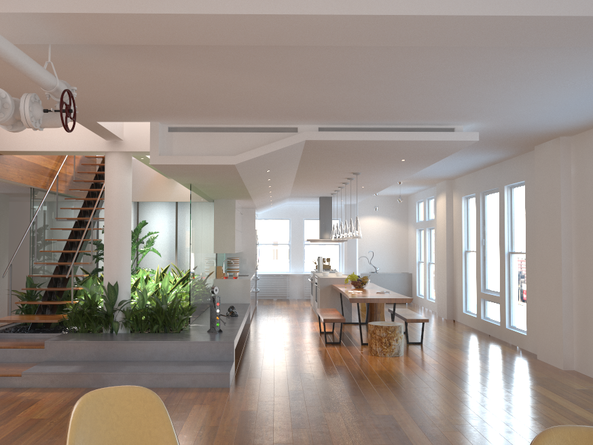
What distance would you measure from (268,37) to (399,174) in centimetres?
617

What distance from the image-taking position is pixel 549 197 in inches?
291

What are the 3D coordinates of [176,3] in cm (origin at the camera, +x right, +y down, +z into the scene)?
(-62, -113, 310)

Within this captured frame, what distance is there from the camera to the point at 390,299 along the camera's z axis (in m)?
8.36

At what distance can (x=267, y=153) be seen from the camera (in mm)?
6272

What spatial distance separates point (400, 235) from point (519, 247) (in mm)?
6843

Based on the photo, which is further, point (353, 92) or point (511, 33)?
point (353, 92)

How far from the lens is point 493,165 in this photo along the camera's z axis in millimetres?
9616

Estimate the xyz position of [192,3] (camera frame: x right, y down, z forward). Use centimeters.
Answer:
(-54, -113, 310)

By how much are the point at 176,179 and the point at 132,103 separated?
2.31 meters

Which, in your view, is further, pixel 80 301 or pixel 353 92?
pixel 80 301

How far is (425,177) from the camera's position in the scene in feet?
37.3

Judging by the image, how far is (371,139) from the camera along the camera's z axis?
6.28 m

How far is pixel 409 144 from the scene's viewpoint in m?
6.54

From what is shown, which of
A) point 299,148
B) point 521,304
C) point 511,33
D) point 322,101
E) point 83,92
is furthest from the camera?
point 521,304

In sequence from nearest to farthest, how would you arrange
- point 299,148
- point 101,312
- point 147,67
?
1. point 147,67
2. point 299,148
3. point 101,312

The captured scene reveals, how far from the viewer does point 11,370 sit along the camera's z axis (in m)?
6.16

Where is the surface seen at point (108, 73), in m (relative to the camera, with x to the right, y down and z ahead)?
(-1.40, -1.11, 4.45)

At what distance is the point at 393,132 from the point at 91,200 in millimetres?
5442

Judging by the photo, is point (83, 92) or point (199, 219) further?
point (199, 219)

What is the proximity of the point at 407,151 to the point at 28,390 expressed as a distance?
4.78 m

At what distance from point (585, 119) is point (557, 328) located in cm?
250

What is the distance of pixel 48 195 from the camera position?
9.40 m
